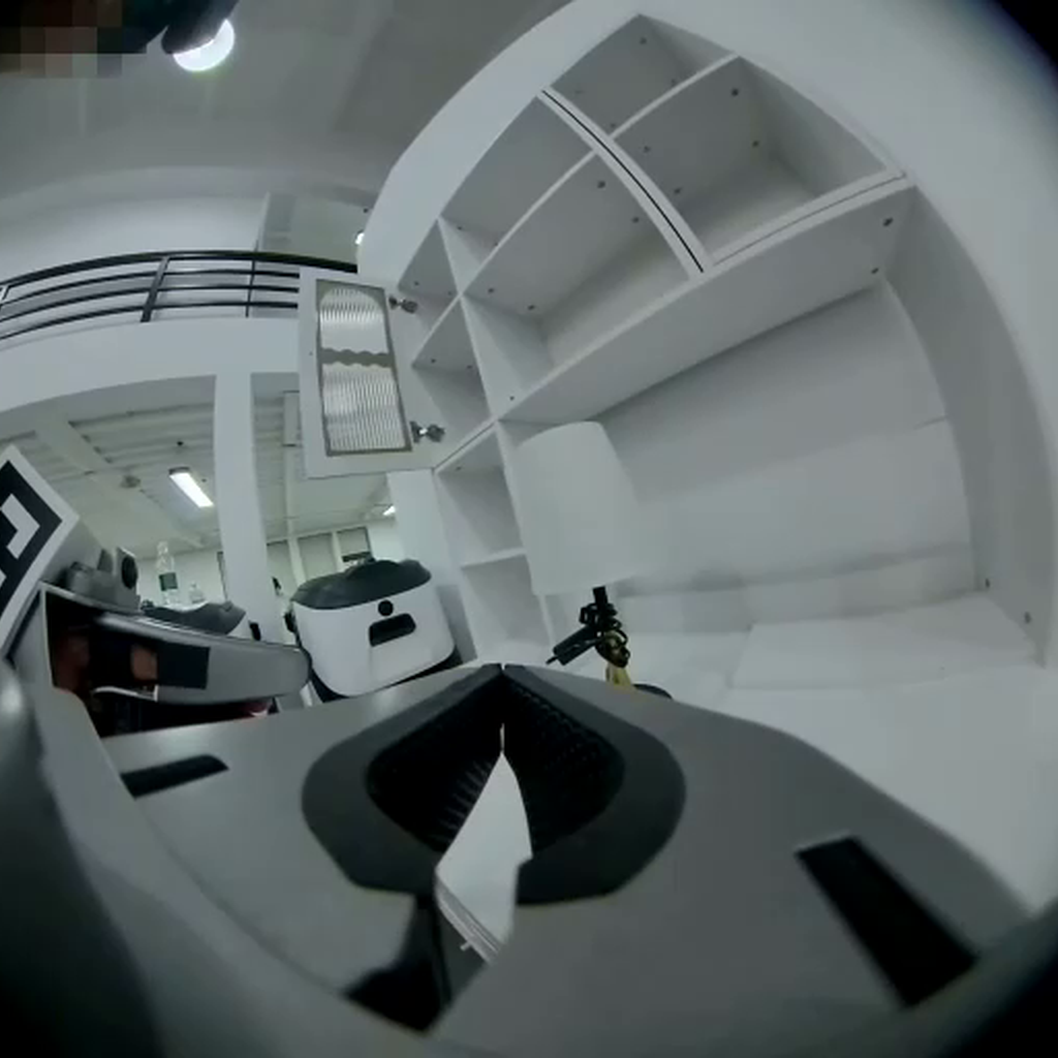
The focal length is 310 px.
The estimated width of the shade near [577, 513] is 12.5cm.
The distance from the camera to the shade near [577, 513] is 30.6cm.
